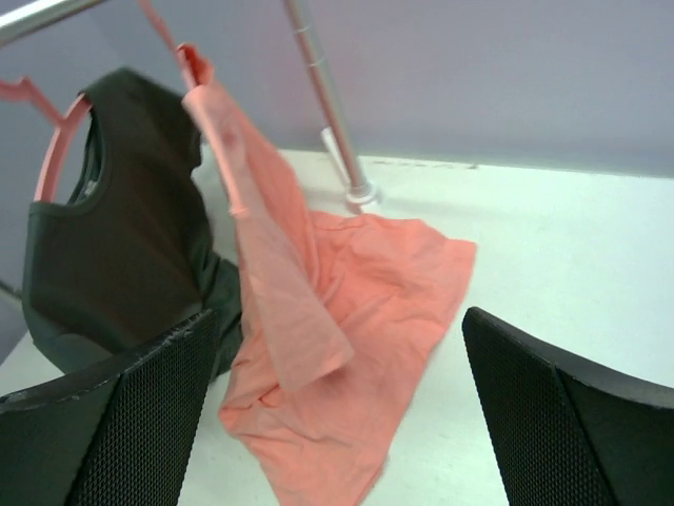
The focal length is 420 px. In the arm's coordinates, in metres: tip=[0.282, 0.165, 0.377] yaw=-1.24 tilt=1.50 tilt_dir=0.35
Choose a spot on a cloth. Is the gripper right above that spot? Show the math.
Cloth: at (122, 264)
Where the gripper would land: (427, 471)
Offset right in the picture ≈ -0.297 m
Offset up in the picture ≈ 0.188 m
Picture right, in the arm's axes = (cos(yaw), sin(yaw)) = (cos(-1.24), sin(-1.24)) = (0.325, -0.946)
Picture up, in the arm's axes = (-sin(yaw), cos(yaw)) = (0.946, 0.325)
Move = offset right × picture right + offset up × picture up = -0.297 × (0.325, -0.946) + 0.188 × (0.946, 0.325) = (0.081, 0.342) m
New position = tip + move = (0.282, 0.165) + (0.081, 0.342) = (0.363, 0.507) m
Distance to move = √(0.081² + 0.342²) = 0.351 m
Lined up (within 0.02 m)? 0.351 ≥ 0.02, so no
